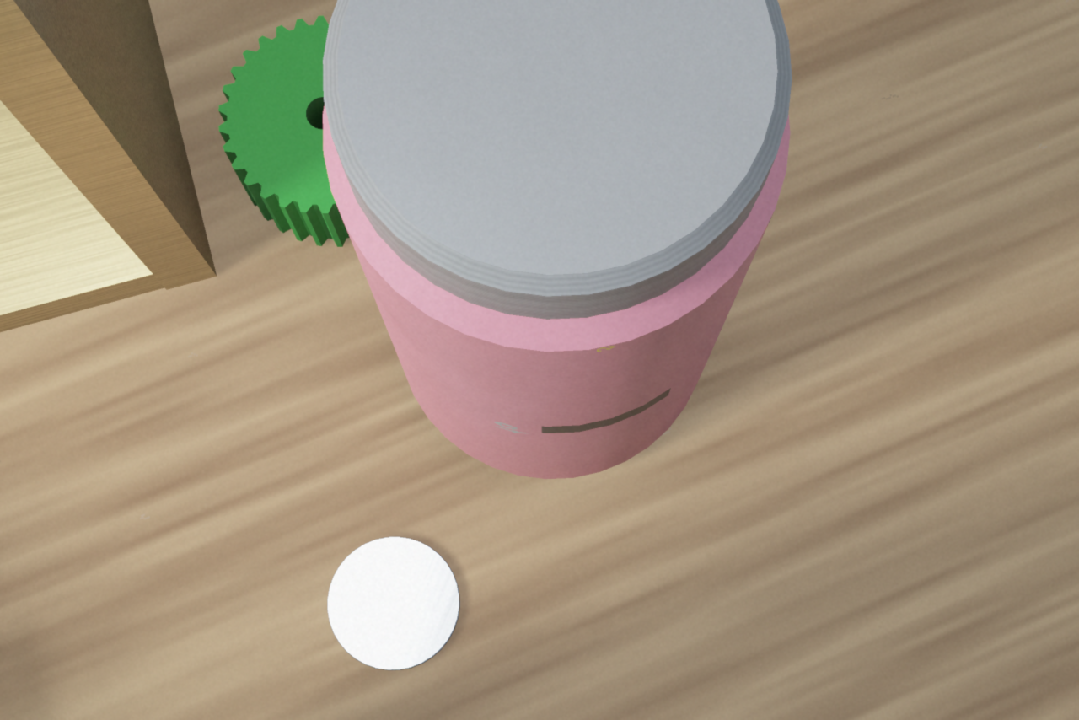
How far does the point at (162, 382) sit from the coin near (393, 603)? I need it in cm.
6.4 centimeters
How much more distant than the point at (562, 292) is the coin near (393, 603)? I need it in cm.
12.3 centimeters
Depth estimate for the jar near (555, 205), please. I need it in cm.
18.7 centimeters
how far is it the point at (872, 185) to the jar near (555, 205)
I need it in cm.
15.8 centimeters
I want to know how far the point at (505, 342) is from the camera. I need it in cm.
20.4 centimeters
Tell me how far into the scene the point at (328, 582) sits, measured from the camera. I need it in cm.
31.3 centimeters
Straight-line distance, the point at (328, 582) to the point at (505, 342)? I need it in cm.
12.3 centimeters
